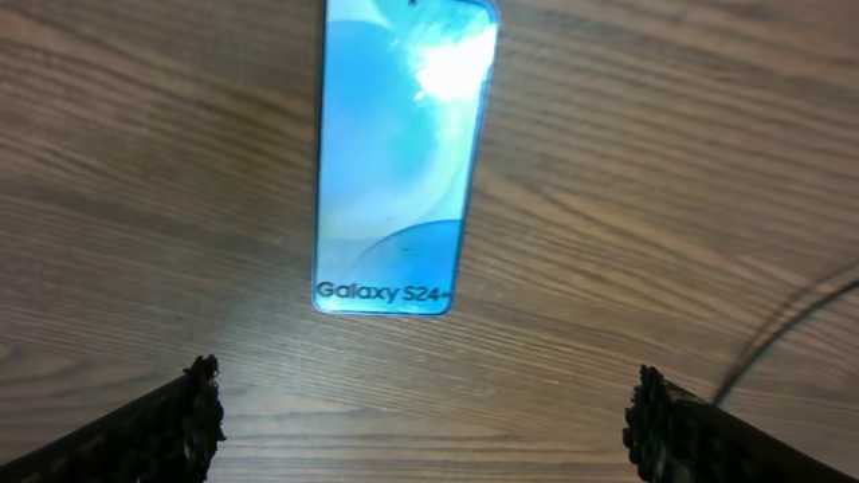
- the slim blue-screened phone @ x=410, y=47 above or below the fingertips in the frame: Above
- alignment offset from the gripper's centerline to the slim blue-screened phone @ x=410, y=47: Left 1 centimetre and up 6 centimetres
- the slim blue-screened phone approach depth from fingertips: 14 centimetres
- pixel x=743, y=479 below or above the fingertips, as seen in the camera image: Below
